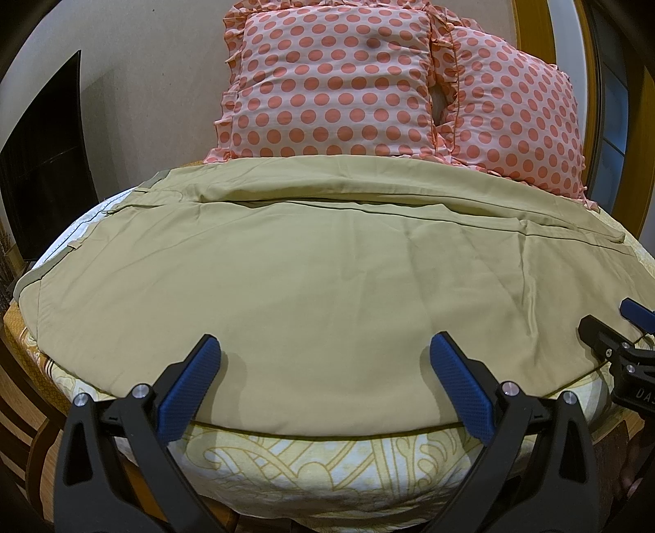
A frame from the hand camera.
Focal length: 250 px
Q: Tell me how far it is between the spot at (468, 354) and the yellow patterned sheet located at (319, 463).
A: 0.084 metres
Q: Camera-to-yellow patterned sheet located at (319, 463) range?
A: 0.074 metres
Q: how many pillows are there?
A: two pillows
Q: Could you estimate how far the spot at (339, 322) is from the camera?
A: 0.129 metres
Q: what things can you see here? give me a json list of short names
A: ["pillows", "khaki cloth", "patterned sheet", "black screen", "wooden chair", "gripper fingers"]
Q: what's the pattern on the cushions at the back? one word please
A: polka-dot
